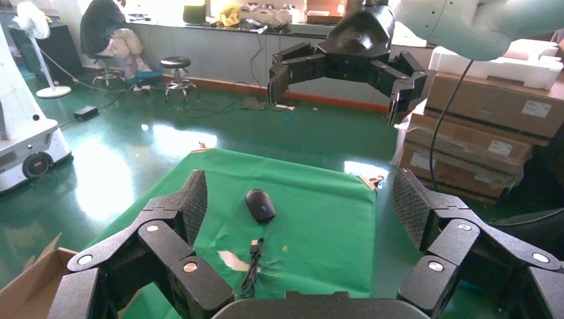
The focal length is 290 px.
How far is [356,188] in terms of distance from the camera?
0.781m

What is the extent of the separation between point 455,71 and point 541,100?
0.288 metres

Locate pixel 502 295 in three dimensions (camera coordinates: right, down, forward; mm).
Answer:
(73, 44, 96)

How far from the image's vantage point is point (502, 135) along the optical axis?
3.531ft

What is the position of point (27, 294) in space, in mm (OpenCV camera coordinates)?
(-441, 228, 496)

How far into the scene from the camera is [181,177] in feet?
2.762

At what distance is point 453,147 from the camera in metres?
1.178

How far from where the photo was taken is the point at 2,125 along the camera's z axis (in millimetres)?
1071

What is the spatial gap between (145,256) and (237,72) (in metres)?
2.449

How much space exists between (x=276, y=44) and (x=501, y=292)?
223.4 centimetres

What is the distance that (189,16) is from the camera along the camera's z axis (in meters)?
2.218

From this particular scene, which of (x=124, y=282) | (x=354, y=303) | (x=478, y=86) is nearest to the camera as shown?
(x=354, y=303)

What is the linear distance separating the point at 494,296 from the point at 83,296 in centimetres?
12.8

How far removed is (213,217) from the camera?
26.80 inches

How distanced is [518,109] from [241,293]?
1118 mm

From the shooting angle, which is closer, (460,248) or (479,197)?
(460,248)

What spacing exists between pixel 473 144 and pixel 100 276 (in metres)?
1.330

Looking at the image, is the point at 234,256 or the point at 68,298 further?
the point at 234,256

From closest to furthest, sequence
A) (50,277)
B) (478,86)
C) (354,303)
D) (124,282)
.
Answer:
(354,303), (124,282), (50,277), (478,86)

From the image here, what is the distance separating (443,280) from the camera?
7.8 centimetres

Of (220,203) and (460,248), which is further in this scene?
(220,203)

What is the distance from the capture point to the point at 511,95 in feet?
3.295

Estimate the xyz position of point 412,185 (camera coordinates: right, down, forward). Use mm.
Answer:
(60, 11, 134)
